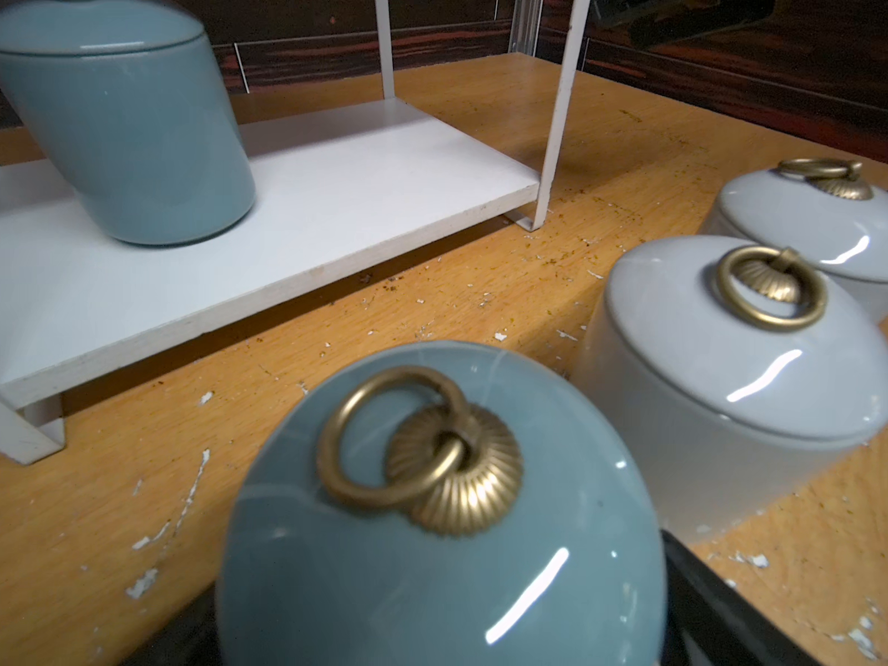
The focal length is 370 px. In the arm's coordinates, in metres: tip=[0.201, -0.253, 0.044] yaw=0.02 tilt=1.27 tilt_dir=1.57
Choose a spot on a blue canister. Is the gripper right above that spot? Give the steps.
Blue canister: at (106, 72)
Going straight down, the gripper lands at: (450, 595)
Error right in the image ≈ -0.128 m
Error up in the image ≈ 0.123 m
Image right, in the arm's axes = (cos(yaw), sin(yaw)) = (cos(0.02), sin(0.02)) = (1.000, 0.020)
Image up, in the arm's axes = (-sin(yaw), cos(yaw)) = (-0.020, 1.000)
Move = error right · image right + error up · image up = -0.128 · (1.000, 0.020) + 0.123 · (-0.020, 1.000) = (-0.130, 0.120) m
Goal = tip + move = (0.201, -0.253) + (-0.130, 0.120) = (0.071, -0.133) m
Distance to move = √((-0.130)² + 0.120²) = 0.177 m
Lined up (within 0.02 m)? 0.177 ≥ 0.02, so no
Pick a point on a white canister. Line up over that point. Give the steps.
White canister: at (739, 384)
Going straight down, the gripper lands at: (450, 595)
Error right in the image ≈ 0.062 m
Error up in the image ≈ 0.021 m
Image right, in the arm's axes = (cos(yaw), sin(yaw)) = (cos(0.02), sin(0.02)) = (1.000, 0.020)
Image up, in the arm's axes = (-sin(yaw), cos(yaw)) = (-0.020, 1.000)
Move = error right · image right + error up · image up = 0.062 · (1.000, 0.020) + 0.021 · (-0.020, 1.000) = (0.062, 0.022) m
Goal = tip + move = (0.201, -0.253) + (0.062, 0.022) = (0.263, -0.231) m
Distance to move = √(0.062² + 0.022²) = 0.066 m
Lined up before the move (within 0.02 m)? 0.066 ≥ 0.02, so no
